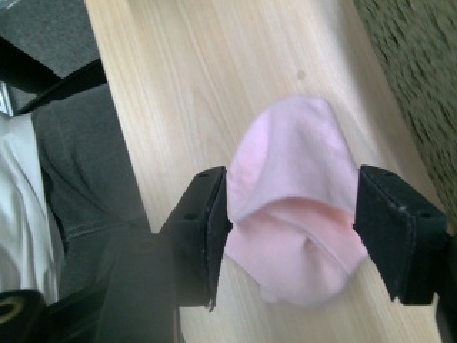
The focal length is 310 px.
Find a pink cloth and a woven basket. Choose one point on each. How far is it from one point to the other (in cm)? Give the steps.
Pink cloth: at (293, 245), depth ≈ 20.3 cm
Woven basket: at (436, 39), depth ≈ 12.2 cm
Gap in the image plane ≈ 11.2 cm
Depth gap = 20.3 − 12.2 = 8.1 cm
Distance = √(gap in the image plane² + depth gap²) = √(11.2² + 8.1²) = 13.8 cm
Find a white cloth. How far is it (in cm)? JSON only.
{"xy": [12, 243], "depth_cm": 29.6}
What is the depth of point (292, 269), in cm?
20.5
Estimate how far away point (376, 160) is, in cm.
20.3
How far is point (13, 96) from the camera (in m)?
1.19
